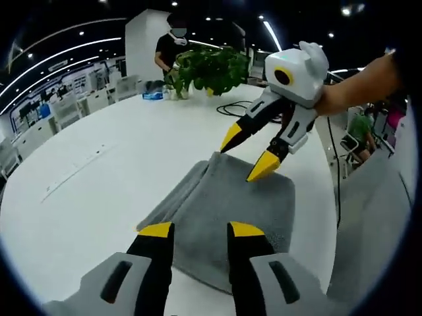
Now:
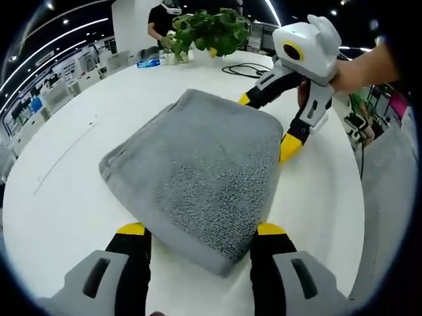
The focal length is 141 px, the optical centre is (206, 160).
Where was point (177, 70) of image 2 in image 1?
[178, 106]
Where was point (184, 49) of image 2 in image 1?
[185, 86]
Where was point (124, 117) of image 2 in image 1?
[128, 151]
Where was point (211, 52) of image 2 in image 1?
[208, 92]
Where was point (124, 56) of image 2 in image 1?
[132, 80]
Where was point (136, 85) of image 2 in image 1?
[140, 120]
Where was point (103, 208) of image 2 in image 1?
[108, 222]
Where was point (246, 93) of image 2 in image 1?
moved
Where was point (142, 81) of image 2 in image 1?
[145, 116]
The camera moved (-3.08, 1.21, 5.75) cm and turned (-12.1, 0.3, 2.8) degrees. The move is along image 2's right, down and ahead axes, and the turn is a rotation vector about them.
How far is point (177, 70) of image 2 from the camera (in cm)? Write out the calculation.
In image 1: (178, 106)
Lens distortion: too large to triangulate
Depth ≈ 48.3 cm
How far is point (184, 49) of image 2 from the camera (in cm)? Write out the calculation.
In image 1: (185, 86)
Lens distortion: too large to triangulate
Depth ≈ 46.2 cm
